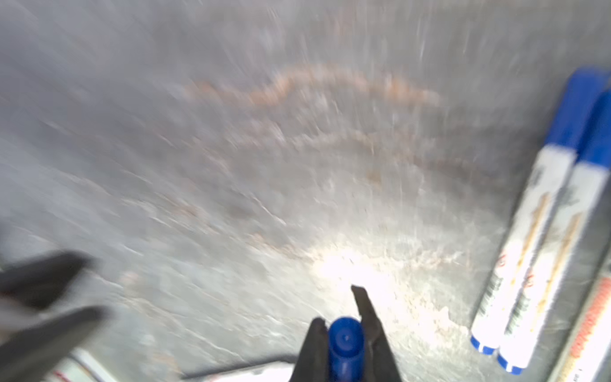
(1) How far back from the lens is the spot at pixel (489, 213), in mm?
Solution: The depth is 151 mm.
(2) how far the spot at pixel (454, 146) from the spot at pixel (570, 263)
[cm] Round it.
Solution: The distance is about 8 cm.
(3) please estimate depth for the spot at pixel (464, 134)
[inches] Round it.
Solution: The camera is 6 in from the spot at pixel (464, 134).
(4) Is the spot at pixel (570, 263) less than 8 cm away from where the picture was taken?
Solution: No.
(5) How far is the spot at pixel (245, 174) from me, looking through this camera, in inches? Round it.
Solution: The camera is 8 in from the spot at pixel (245, 174).
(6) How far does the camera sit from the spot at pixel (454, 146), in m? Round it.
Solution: Depth: 0.15 m.
